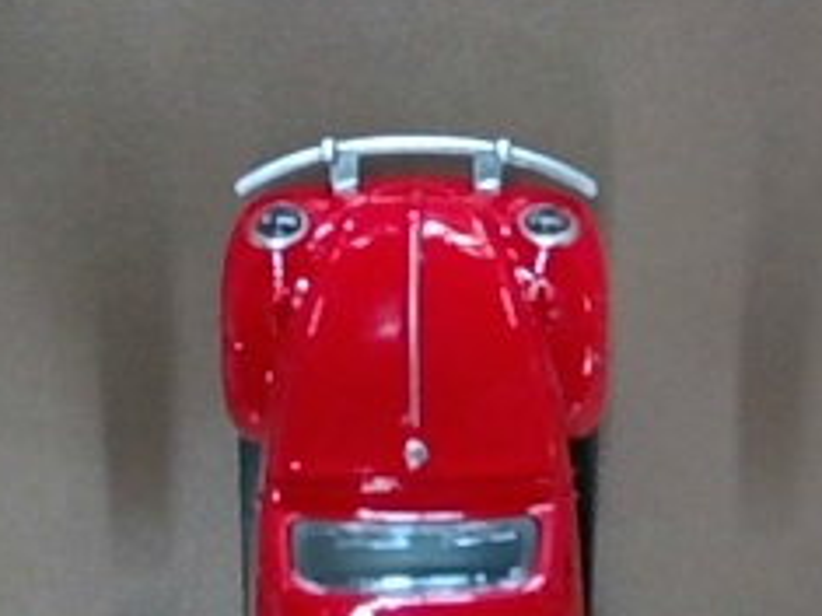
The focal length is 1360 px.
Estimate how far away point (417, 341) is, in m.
0.144
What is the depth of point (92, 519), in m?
0.173
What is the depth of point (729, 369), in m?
0.175
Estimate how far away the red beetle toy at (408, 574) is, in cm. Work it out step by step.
Real size ~ 3.6 cm
Edge pixels: (250, 574), (585, 574)
Size in the image = 585 - 250 = 335 px
Depth = focal length * real size / size in the image = 1360 * 3.6 / 335 = 14.6 cm
